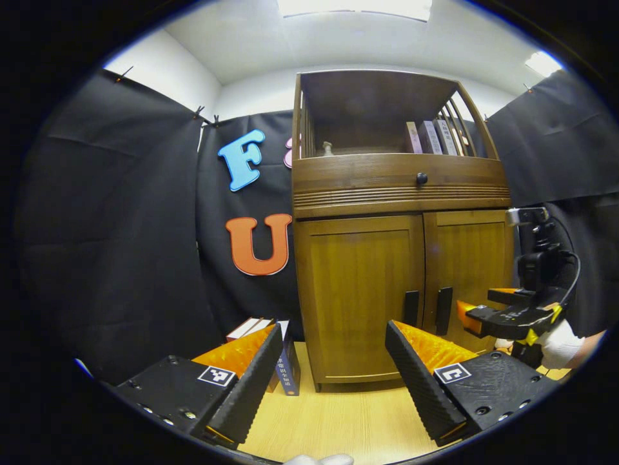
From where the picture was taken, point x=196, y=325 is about 73 cm away.
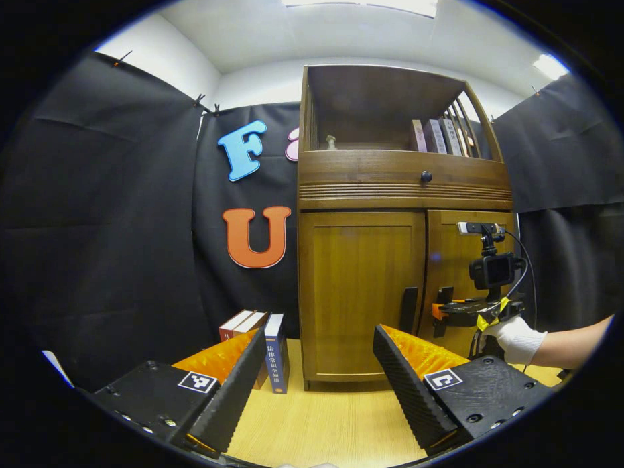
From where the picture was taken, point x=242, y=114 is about 91 cm away.
